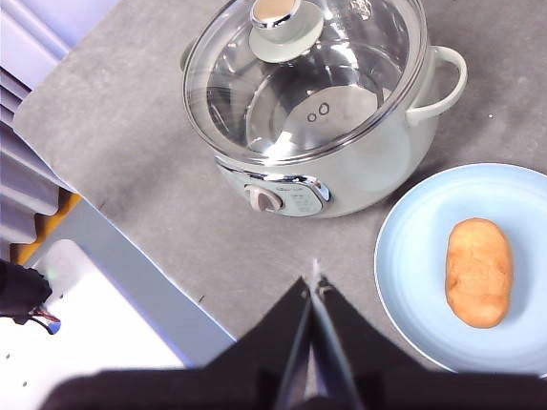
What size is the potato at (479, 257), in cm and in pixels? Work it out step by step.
True size ≈ 9.0 cm
Edge pixels: (479, 218), (479, 327)
Size in the image = 327 − 218 = 109 px
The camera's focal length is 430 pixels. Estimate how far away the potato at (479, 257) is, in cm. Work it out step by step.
Depth = focal length × true size ÷ size in the image = 430 × 9.0 ÷ 109 = 35.5 cm
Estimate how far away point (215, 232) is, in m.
0.513
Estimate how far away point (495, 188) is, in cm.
42.1
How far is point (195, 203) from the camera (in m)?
0.540
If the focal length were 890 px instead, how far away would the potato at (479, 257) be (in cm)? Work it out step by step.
Depth = focal length × true size ÷ size in the image = 890 × 9.0 ÷ 109 = 73.5 cm
